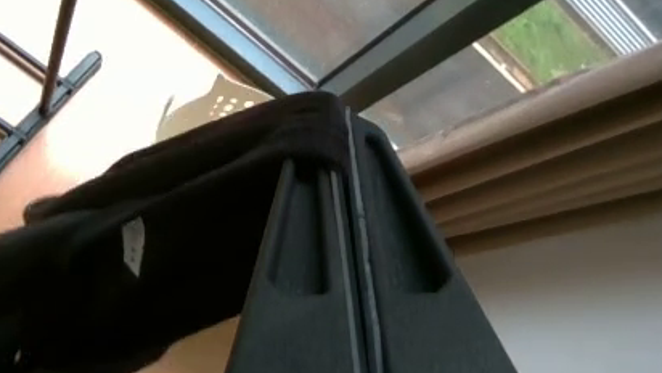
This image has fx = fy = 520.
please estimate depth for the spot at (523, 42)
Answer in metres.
1.086
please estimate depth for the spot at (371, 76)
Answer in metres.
1.170
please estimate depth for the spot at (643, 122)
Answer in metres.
0.808
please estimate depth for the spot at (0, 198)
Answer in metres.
1.041
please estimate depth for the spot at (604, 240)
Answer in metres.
1.055
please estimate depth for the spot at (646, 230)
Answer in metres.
1.001
